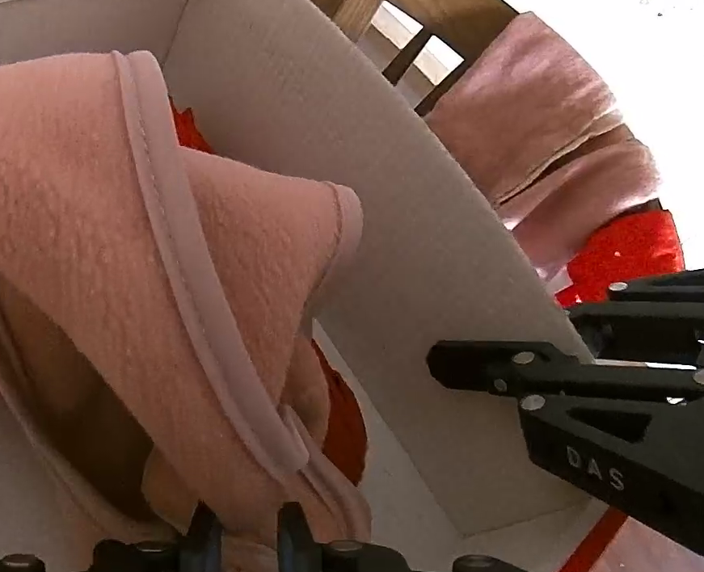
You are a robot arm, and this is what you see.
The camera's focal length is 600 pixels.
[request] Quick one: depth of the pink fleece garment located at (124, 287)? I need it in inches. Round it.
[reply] 4 inches.
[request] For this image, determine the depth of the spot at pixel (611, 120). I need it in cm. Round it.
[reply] 52 centimeters.
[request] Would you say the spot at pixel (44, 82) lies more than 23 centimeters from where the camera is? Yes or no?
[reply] No.
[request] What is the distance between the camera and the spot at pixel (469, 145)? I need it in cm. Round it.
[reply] 59 centimeters.
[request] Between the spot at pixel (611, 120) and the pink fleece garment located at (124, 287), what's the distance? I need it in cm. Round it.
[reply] 53 centimeters.
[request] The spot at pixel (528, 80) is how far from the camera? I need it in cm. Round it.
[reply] 54 centimeters.
